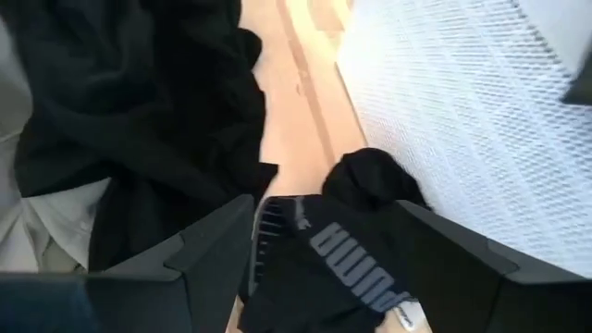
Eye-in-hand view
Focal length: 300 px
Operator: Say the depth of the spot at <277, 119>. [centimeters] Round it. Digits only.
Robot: 33
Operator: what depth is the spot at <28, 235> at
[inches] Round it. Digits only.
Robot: 8
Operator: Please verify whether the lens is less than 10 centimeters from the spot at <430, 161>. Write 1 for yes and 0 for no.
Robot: 0
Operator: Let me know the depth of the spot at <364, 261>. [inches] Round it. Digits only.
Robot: 9
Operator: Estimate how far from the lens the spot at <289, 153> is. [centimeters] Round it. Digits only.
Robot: 31
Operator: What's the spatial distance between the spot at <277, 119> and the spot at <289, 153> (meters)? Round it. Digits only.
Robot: 0.04
